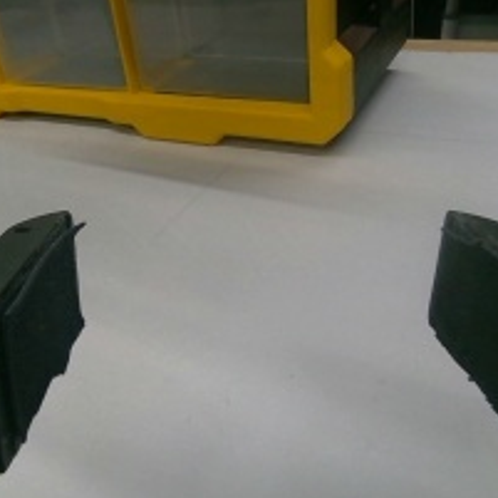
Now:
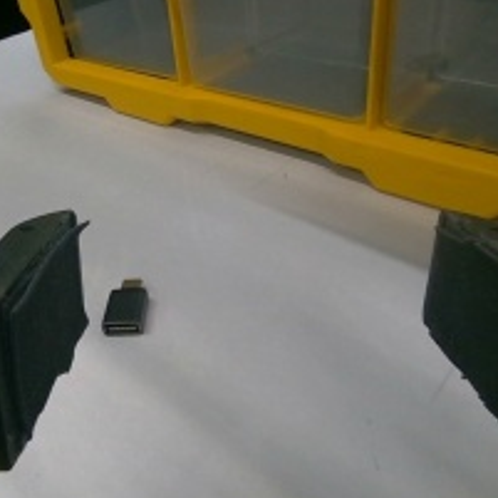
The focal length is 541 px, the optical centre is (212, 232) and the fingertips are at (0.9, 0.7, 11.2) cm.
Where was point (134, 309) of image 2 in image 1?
out of view
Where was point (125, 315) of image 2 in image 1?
out of view
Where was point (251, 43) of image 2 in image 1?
[61, 50]
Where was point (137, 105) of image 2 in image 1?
out of view
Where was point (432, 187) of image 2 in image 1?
[178, 127]
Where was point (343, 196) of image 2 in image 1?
[119, 144]
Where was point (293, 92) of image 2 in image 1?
[79, 75]
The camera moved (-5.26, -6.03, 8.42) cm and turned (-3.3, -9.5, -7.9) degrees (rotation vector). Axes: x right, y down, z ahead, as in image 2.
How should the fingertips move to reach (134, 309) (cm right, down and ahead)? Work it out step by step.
Same point in image 1: out of view, so can't triangulate
Estimated depth ≈ 19.8 cm
Right of the camera = (x − centre x) × depth ÷ focal length = (134 − 212) × 19.8 ÷ 541 = -2.9 cm
Down from the camera = (y − centre y) × depth ÷ focal length = (309 − 232) × 19.8 ÷ 541 = 2.8 cm
Offset = (right, down, depth) − fingertips = (-2.9, 2.8, 19.8) − (0.9, 0.7, 11.2) = (-3.8, 2.1, 8.6) cm
Between the fingers? no
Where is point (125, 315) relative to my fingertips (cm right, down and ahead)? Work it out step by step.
Same point in image 1: out of view, so can't triangulate
Estimated depth ≈ 19.6 cm
Right of the camera = (x − centre x) × depth ÷ focal length = (125 − 212) × 19.6 ÷ 541 = -3.2 cm
Down from the camera = (y − centre y) × depth ÷ focal length = (315 − 232) × 19.6 ÷ 541 = 3.0 cm
Offset = (right, down, depth) − fingertips = (-3.2, 3.0, 19.6) − (0.9, 0.7, 11.2) = (-4.1, 2.3, 8.4) cm
Between the fingers? no
